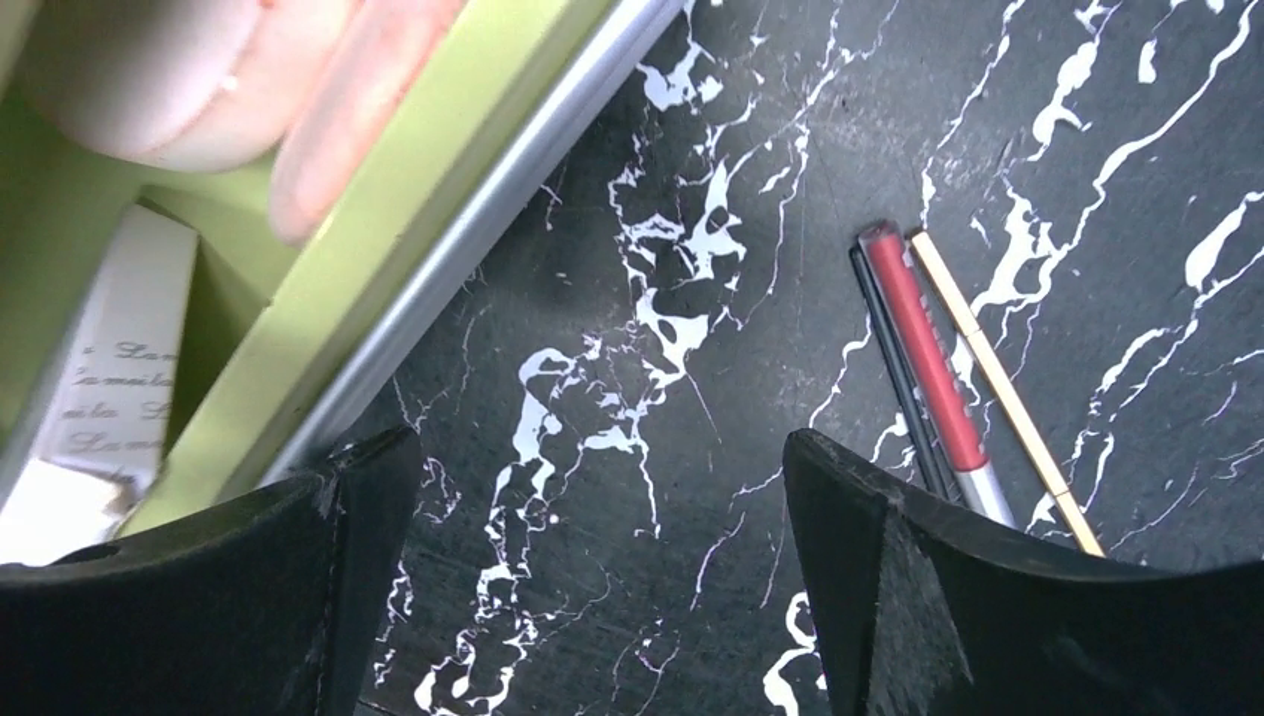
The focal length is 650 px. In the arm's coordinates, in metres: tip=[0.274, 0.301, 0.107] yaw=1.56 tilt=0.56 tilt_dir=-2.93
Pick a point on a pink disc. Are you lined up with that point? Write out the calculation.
Pink disc: pixel (149, 75)
Where the gripper would land: (643, 332)
Error right in the picture ≈ -0.067 m
Error up in the picture ≈ 0.075 m
Picture right, in the arm's axes = (cos(yaw), sin(yaw)) = (cos(1.56), sin(1.56)) = (0.011, 1.000)
Picture up, in the arm's axes = (-sin(yaw), cos(yaw)) = (-1.000, 0.011)
Move = error right × picture right + error up × picture up = -0.067 × (0.011, 1.000) + 0.075 × (-1.000, 0.011) = (-0.076, -0.066) m
Target = tip + move = (0.274, 0.301) + (-0.076, -0.066) = (0.198, 0.235) m
Distance to move = √((-0.076)² + (-0.066)²) = 0.101 m
Lined up (within 0.02 m)? 0.101 ≥ 0.02, so no
